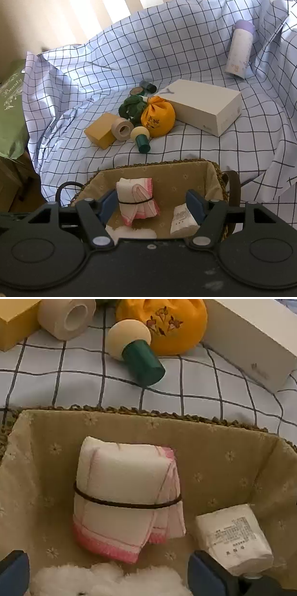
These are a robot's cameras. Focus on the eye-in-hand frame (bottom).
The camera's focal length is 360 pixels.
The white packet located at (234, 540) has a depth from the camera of 25.8 centimetres.
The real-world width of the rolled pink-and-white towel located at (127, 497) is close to 7.5 centimetres.
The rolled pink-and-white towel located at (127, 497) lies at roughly 23.2 centimetres from the camera.
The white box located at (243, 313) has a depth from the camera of 29.6 centimetres.
